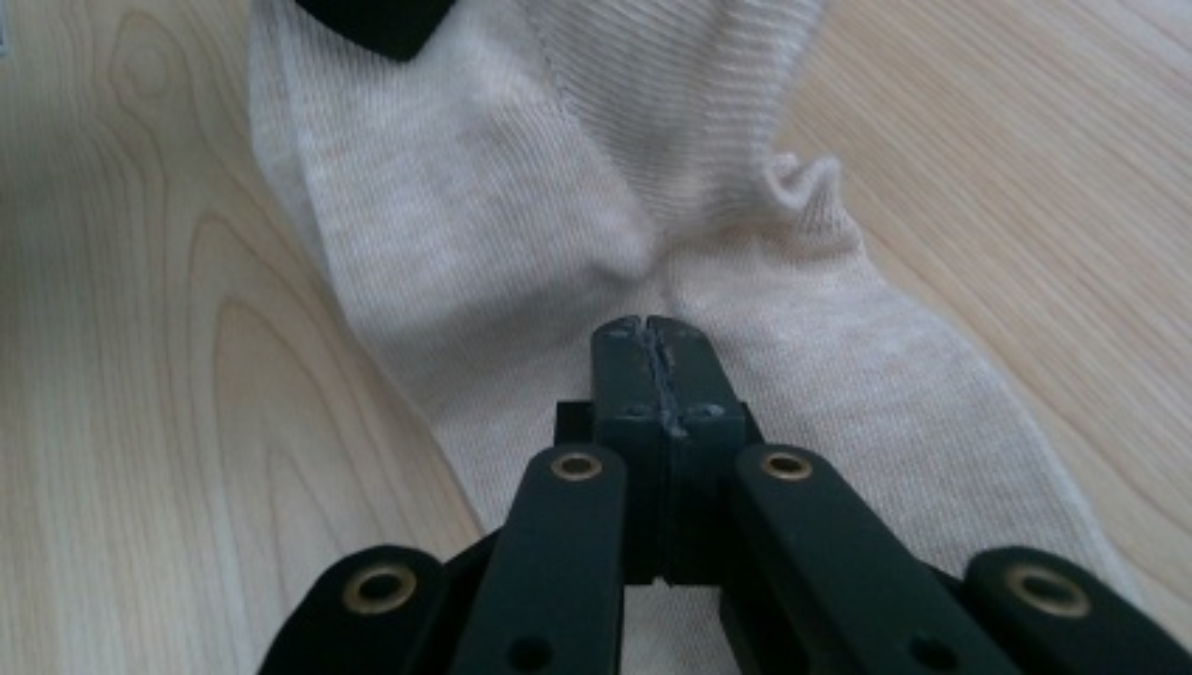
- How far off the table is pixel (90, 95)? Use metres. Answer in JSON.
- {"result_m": 0.000}
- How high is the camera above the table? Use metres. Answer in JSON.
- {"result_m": 0.110}
